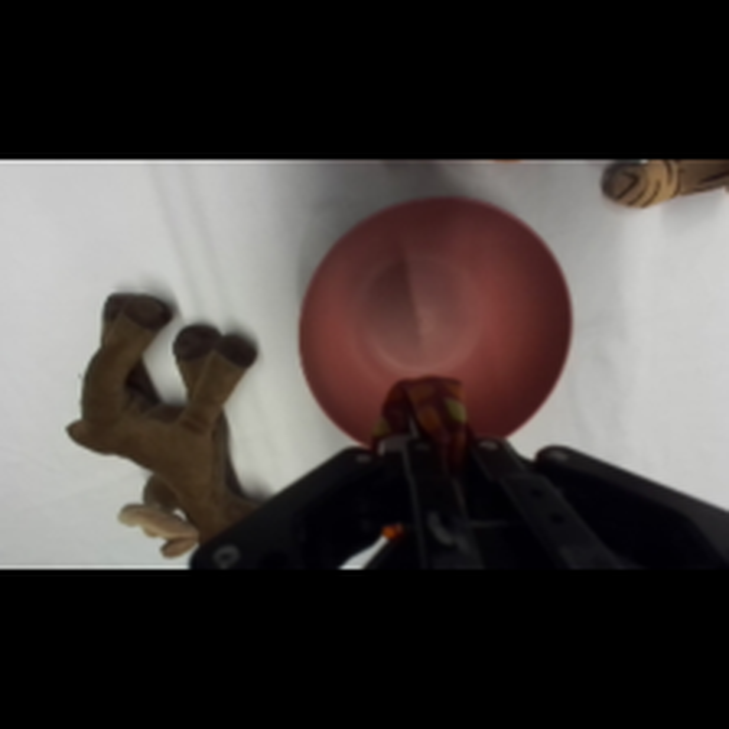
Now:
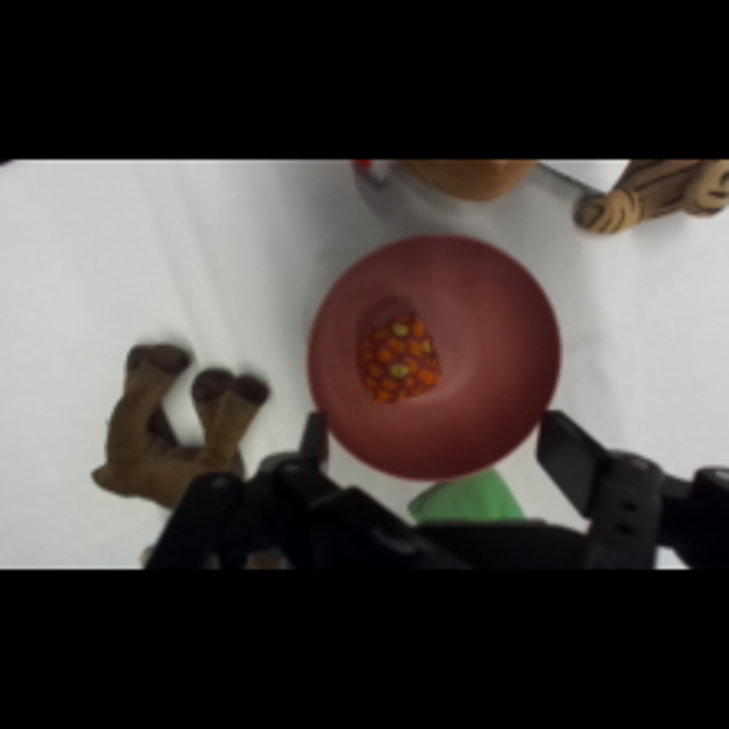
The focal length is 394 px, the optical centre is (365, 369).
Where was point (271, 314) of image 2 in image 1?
[263, 269]
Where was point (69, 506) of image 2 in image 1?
[45, 457]
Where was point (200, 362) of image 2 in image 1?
[184, 317]
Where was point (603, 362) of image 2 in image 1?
[611, 346]
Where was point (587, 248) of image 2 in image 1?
[612, 222]
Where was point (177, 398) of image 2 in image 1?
[158, 354]
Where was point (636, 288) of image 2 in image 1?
[657, 269]
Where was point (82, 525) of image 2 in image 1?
[59, 477]
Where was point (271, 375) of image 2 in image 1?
[260, 336]
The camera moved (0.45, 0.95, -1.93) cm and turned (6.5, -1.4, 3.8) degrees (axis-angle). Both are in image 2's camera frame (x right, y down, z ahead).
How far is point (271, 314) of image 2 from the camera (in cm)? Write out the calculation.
Same point in image 1: (263, 269)
Lens distortion: small
Without the rotation = (263, 269) rotated by (-6.5, 1.4, -3.8) degrees = (270, 322)
Shift in y = 322 - 314 = 8 px, too small to triangulate
Depth ≈ 32.9 cm
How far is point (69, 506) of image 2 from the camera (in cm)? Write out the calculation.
Same point in image 1: (45, 457)
Lens distortion: small
Without the rotation = (45, 457) rotated by (-6.5, 1.4, -3.8) degrees = (58, 524)
Shift in y = 524 - 506 = 18 px
Pixels from centre = 524 - 369 = 155 px
Depth = (focal length × move down - pixels from centre × move ahead) / shift = (394 × 0.95 - 155 × (-1.93)) / 18 = (374.3 - (-299.15)) / 18 = 673.45 / 18 = 37.4 cm
